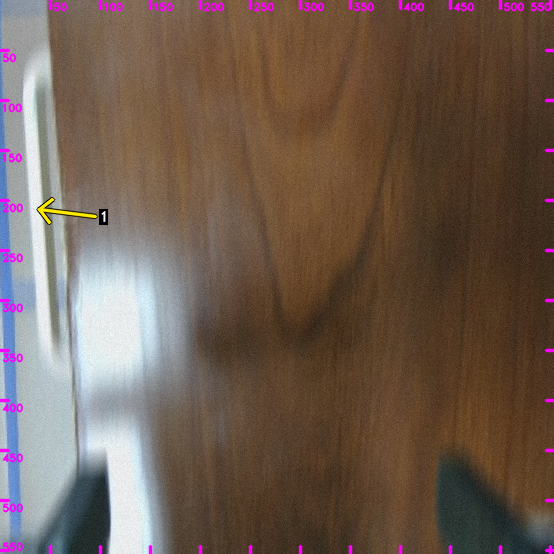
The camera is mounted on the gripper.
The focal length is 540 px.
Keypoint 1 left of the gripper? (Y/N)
Y
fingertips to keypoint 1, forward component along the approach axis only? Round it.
That'd be 13 centimetres.
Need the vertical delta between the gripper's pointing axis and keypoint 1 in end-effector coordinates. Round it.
I'd say 8 centimetres up.
